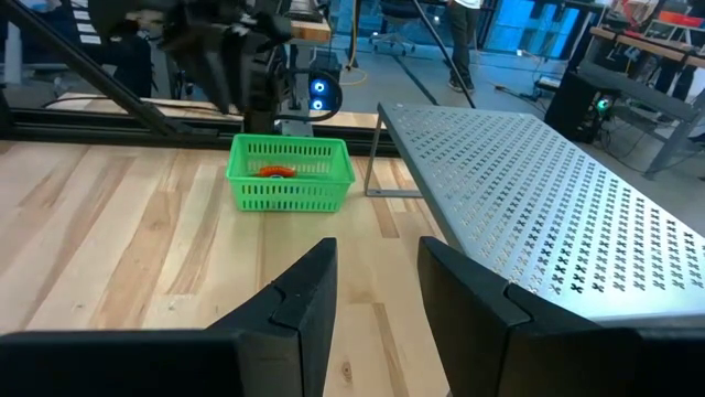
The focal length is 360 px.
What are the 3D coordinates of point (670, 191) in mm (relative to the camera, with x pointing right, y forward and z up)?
(2229, 2479, 40)

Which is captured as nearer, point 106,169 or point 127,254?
point 127,254

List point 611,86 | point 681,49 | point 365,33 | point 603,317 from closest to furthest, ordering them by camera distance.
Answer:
1. point 603,317
2. point 681,49
3. point 611,86
4. point 365,33

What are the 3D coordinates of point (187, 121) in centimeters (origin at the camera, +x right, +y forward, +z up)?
(-26.3, 57.8, 12.1)

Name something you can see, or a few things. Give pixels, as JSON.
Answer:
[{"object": "green tray", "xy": [289, 171]}]

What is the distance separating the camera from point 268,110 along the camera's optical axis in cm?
53.2

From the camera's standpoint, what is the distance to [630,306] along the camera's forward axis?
208mm

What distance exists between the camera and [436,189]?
29.1cm

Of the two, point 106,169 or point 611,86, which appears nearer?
point 106,169

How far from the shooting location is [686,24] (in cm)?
266.9

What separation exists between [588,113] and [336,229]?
318.5 centimetres

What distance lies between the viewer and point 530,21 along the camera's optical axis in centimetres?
434.3

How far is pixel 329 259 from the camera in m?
0.09

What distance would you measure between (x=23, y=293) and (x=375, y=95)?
10.270ft

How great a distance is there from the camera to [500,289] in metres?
0.07

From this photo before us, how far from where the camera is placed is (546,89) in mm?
3742

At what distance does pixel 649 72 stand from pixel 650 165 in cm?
83.4

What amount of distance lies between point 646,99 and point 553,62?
1.99m
